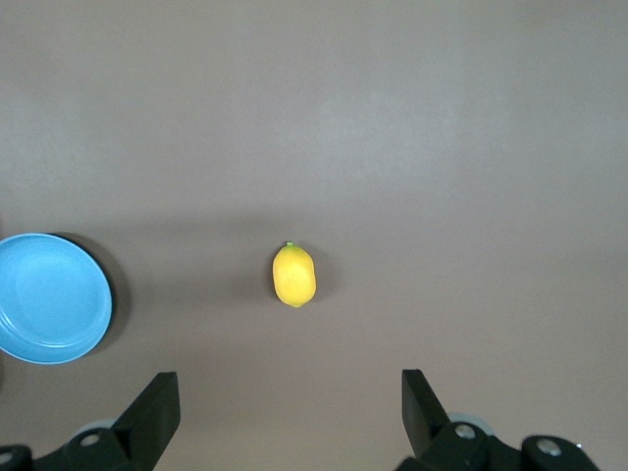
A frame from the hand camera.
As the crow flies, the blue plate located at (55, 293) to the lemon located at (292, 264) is 36.0 centimeters.
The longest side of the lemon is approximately 8.4 centimeters.
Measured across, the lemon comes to 5.6 centimeters.
